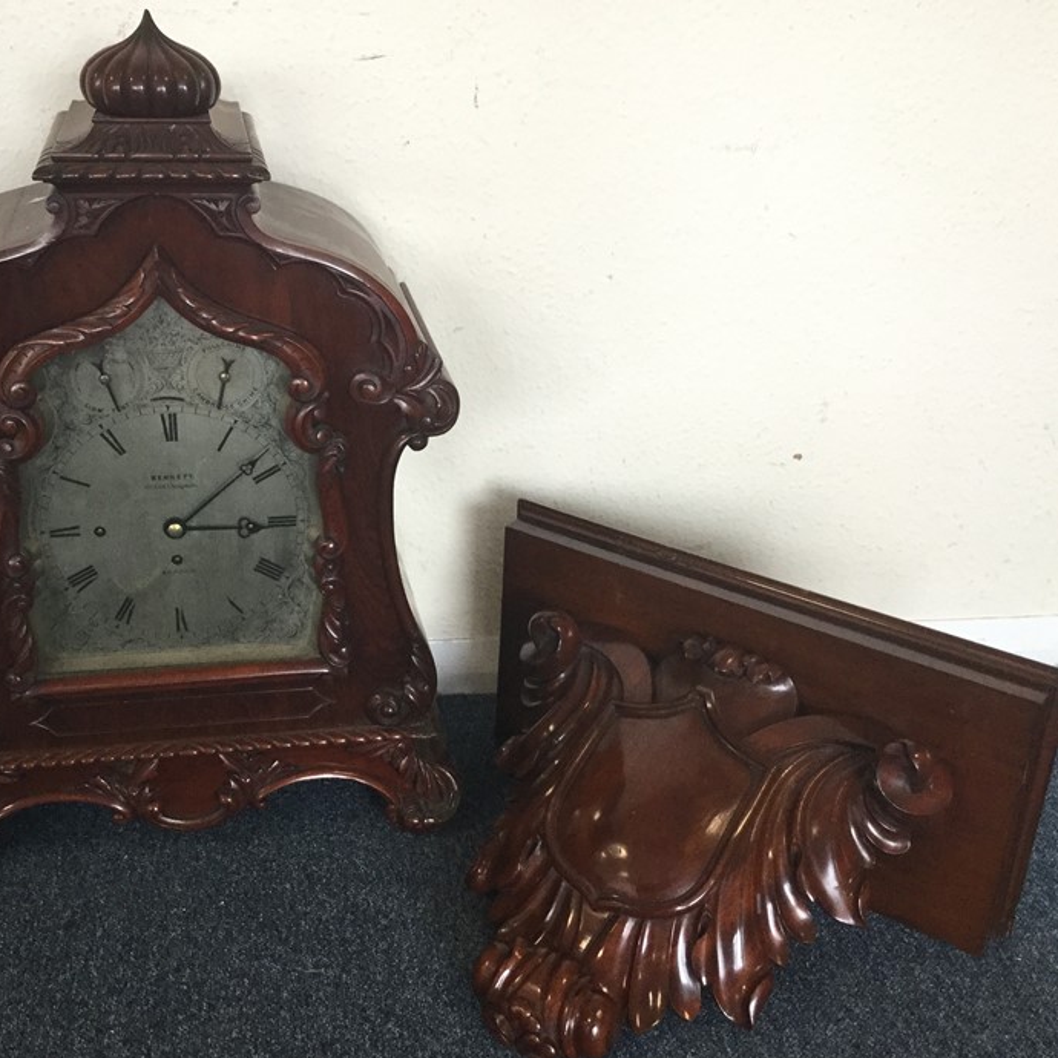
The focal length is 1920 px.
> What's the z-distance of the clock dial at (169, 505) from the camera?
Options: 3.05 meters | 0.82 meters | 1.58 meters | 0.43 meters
1.58 meters
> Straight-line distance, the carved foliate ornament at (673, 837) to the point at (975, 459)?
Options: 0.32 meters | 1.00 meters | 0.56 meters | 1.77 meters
0.56 meters
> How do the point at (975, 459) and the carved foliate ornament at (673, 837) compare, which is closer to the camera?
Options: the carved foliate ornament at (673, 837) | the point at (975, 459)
the carved foliate ornament at (673, 837)
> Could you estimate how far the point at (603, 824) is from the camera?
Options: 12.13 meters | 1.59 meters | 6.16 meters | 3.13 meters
1.59 meters
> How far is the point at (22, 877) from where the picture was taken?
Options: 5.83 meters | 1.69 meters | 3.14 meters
1.69 meters
